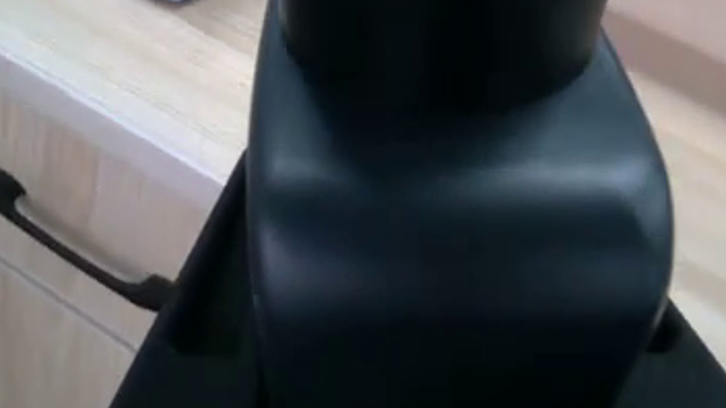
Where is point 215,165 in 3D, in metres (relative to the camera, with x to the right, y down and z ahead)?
(-0.067, -0.018, 0.306)

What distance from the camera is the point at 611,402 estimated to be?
2.82 inches

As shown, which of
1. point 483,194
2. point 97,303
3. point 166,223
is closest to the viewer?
point 483,194

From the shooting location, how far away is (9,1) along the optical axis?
0.349 m

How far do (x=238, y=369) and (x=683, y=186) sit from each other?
0.406 meters

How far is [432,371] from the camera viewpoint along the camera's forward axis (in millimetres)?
65

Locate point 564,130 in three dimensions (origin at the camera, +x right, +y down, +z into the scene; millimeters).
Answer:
(19, -7, 63)

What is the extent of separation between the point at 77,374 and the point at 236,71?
23.7 centimetres

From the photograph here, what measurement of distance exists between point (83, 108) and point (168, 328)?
0.257m

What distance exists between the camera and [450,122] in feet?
0.208

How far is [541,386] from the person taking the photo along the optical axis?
0.067 meters

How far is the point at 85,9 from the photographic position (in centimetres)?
36.3

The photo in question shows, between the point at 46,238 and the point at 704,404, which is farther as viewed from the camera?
the point at 46,238

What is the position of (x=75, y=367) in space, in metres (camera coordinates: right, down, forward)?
(-0.191, 0.108, 0.446)

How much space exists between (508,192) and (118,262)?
0.327m

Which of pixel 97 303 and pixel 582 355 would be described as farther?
pixel 97 303

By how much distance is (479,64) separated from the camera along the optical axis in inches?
2.38

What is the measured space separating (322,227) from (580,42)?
0.100 feet

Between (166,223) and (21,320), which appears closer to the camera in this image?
(166,223)

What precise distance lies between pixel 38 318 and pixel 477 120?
0.438 metres

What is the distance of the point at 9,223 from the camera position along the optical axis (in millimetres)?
385

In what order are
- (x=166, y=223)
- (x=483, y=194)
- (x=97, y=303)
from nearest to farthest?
(x=483, y=194), (x=166, y=223), (x=97, y=303)

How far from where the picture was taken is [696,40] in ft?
2.061
